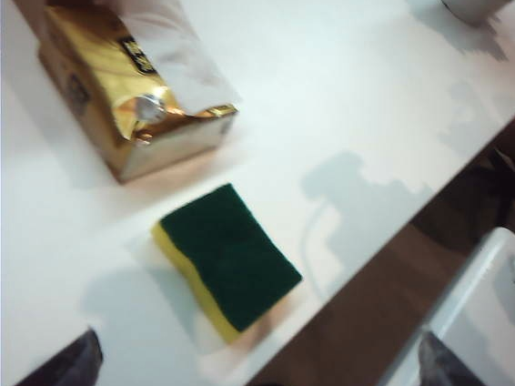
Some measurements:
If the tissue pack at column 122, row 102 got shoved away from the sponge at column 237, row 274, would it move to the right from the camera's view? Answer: no
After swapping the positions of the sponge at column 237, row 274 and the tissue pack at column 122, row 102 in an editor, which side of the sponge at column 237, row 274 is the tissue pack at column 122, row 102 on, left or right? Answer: right
